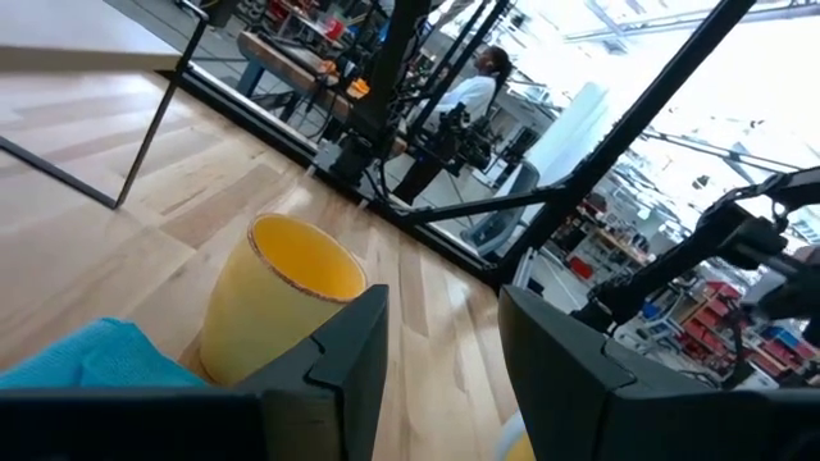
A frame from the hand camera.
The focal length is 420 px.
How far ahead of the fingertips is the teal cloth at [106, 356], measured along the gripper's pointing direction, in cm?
around 9.2 centimetres

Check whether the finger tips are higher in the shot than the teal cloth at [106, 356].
yes

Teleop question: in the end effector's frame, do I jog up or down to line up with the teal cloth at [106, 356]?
down

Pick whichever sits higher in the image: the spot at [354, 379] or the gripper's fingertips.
the gripper's fingertips

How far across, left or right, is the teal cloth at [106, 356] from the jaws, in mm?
left: 179 millimetres

